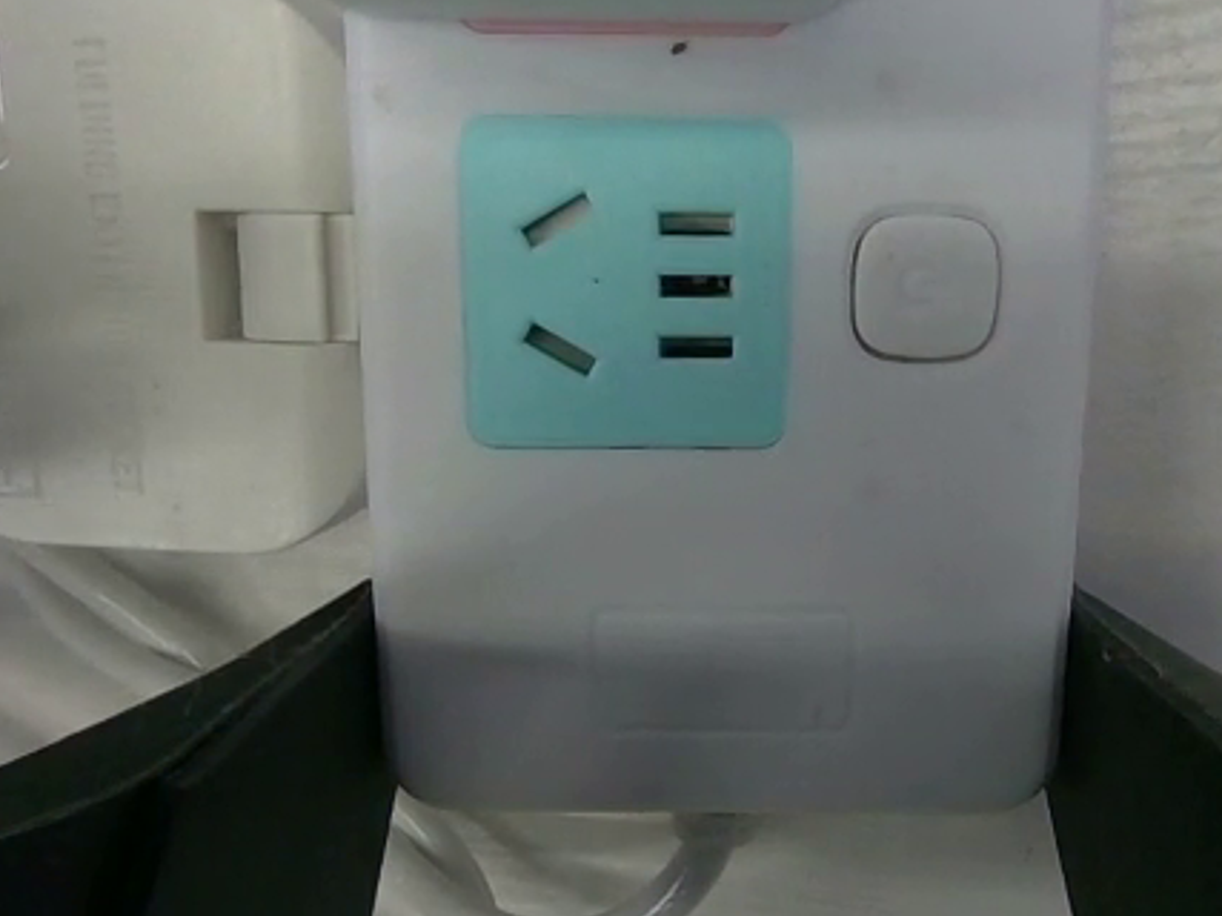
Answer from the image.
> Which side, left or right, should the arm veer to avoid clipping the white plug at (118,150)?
right
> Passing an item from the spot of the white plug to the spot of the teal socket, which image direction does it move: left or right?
right
